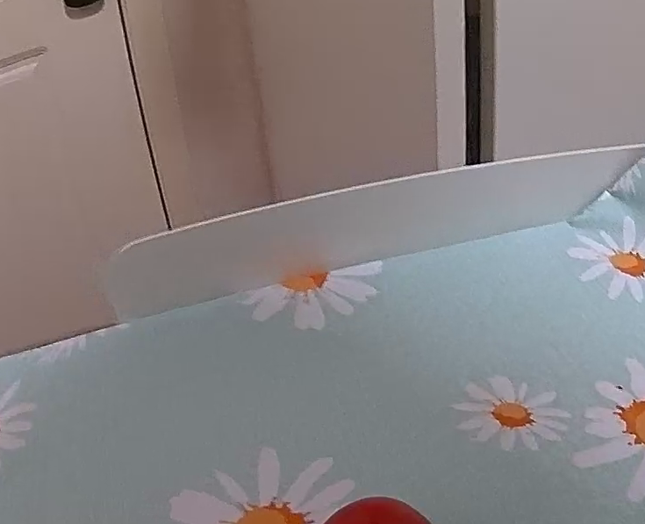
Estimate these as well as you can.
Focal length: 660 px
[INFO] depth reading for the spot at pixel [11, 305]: 116.7 cm.
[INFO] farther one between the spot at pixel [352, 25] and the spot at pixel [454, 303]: The spot at pixel [352, 25].
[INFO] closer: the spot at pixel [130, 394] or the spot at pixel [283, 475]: The spot at pixel [283, 475].
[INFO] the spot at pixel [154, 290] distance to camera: 27.2 cm.
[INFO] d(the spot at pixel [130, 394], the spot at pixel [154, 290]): 5.2 cm.
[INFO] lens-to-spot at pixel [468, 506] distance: 17.6 cm.
